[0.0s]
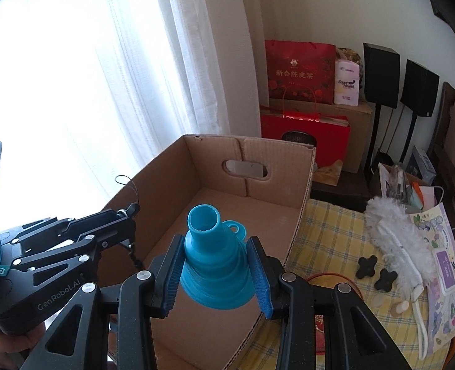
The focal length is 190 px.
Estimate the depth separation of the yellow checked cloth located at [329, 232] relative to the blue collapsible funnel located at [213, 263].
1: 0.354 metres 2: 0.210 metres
2
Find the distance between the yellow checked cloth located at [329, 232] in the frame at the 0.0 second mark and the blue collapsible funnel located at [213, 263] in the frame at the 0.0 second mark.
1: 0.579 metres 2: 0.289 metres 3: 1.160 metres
2
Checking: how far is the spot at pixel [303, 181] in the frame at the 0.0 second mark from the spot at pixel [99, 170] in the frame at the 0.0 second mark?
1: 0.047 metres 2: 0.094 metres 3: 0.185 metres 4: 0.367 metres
4
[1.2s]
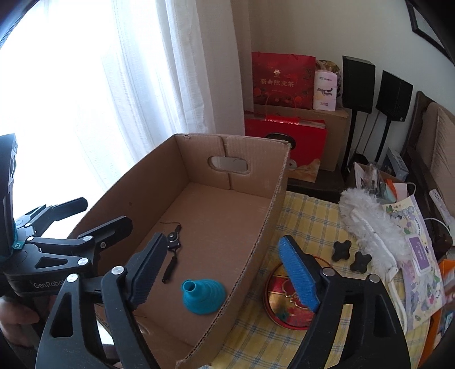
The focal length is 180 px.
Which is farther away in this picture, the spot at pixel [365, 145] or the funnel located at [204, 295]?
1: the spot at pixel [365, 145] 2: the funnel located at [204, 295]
1
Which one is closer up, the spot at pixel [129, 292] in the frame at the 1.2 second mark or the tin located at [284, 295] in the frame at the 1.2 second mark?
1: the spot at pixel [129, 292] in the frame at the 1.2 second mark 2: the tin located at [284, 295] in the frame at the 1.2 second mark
1
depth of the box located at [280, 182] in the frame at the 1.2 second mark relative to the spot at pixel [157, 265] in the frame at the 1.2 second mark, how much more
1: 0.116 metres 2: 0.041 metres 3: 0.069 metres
1
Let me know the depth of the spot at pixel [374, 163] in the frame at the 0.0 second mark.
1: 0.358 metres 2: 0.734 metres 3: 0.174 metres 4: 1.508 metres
2
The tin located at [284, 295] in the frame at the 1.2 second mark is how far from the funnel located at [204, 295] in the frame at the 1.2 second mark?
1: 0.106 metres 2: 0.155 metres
1
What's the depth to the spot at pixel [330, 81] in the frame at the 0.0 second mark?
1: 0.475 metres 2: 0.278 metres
1
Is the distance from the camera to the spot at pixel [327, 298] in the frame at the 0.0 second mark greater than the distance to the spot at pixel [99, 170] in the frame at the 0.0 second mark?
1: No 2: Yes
1
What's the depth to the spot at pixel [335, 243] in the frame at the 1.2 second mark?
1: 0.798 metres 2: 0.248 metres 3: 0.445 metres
2
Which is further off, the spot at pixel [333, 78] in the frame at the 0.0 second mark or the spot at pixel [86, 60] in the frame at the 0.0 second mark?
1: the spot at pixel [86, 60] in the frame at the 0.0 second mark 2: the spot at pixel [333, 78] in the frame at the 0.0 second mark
2
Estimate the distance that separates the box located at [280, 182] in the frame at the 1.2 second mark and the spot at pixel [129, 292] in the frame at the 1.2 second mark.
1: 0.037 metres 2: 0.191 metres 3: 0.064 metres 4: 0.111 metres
2
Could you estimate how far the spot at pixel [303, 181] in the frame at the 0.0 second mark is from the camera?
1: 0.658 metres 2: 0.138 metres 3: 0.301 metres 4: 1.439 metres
3
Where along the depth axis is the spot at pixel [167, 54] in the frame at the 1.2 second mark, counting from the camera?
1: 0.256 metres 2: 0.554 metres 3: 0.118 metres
1
